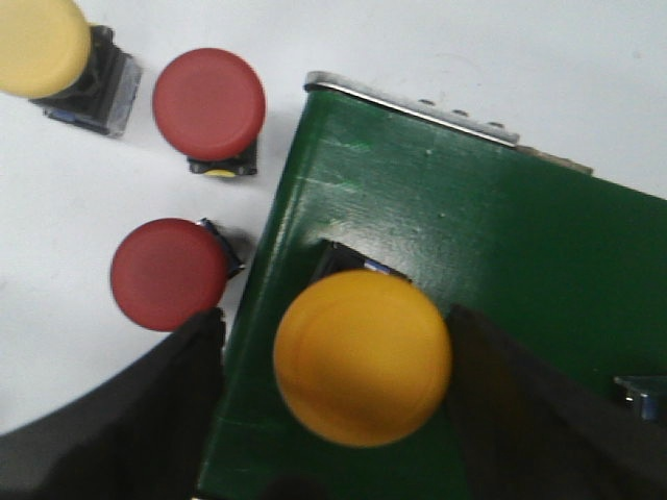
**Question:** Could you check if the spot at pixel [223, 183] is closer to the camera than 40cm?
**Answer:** Yep.

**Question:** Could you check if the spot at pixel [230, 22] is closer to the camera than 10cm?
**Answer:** Nope.

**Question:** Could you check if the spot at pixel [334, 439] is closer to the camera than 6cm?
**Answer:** Nope.

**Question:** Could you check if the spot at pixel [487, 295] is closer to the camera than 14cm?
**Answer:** Nope.

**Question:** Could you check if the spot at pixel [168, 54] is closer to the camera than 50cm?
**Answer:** Yep.

